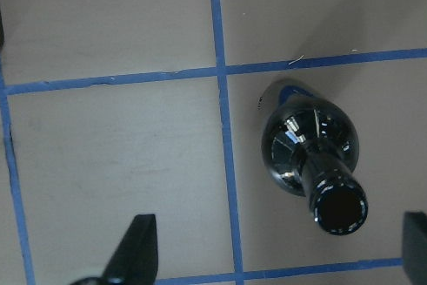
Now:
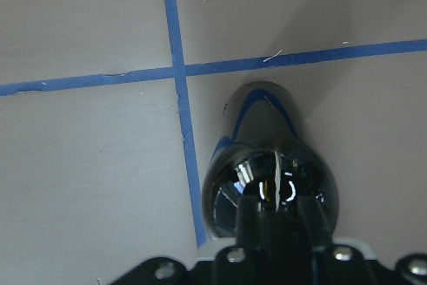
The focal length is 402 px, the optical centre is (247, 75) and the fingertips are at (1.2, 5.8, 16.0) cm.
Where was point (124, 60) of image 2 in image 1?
[177, 61]
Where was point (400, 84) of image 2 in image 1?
[398, 84]
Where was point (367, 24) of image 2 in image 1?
[372, 36]
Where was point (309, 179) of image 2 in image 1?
[339, 130]
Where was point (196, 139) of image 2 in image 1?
[233, 126]
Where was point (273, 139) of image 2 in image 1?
[310, 102]
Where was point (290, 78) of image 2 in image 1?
[311, 78]
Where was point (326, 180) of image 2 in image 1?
[352, 133]
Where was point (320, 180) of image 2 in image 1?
[347, 132]
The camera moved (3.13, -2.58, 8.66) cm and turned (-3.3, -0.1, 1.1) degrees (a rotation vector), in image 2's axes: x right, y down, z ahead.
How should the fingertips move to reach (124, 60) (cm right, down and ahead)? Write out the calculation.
Same point in image 1: (177, 61)
Lens distortion: small
Without the rotation = (177, 61) rotated by (3.3, 0.1, -1.1) degrees = (177, 39)
Shift in x = 177 - 124 = 53 px
Pixels from centre = 177 - 247 = -70 px
Depth = (focal length * move right - pixels from centre * move ahead) / shift = (402 * 3.13 - (-70) * 8.66) / 53 = (1258.26 - (-606.2)) / 53 = 1864.46 / 53 = 35.2 cm
Right of the camera = (x - centre x) * depth / focal length = (124 - 247) * 35.2 / 402 = -10.8 cm
Down from the camera = (y - centre y) * depth / focal length = (60 - 75) * 35.2 / 402 = -1.3 cm
Offset = (right, down, depth) - fingertips = (-10.8, -1.3, 35.2) - (1.2, 5.8, 16.0) = (-12.0, -7.1, 19.2) cm
Between the fingers? no
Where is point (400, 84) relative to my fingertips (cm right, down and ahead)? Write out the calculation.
Same point in image 1: (398, 84)
Lens distortion: small
Without the rotation = (398, 84) rotated by (3.3, 0.1, -1.1) degrees = (399, 58)
Shift in y = 58 - 84 = -26 px
Pixels from centre = 58 - 75 = -17 px
Depth = (focal length * move down - pixels from centre * move ahead) / shift = (402 * (-2.58) - (-17) * 8.66) / (-26) = (-1037.16 - (-147.22)) / (-26) = -889.94 / (-26) = 34.2 cm
Right of the camera = (x - centre x) * depth / focal length = (400 - 247) * 34.2 / 402 = 13.0 cm
Down from the camera = (y - centre y) * depth / focal length = (84 - 75) * 34.2 / 402 = 0.8 cm
Offset = (right, down, depth) - fingertips = (13.0, 0.8, 34.2) - (1.2, 5.8, 16.0) = (11.8, -5.0, 18.2) cm
Between the fingers? no
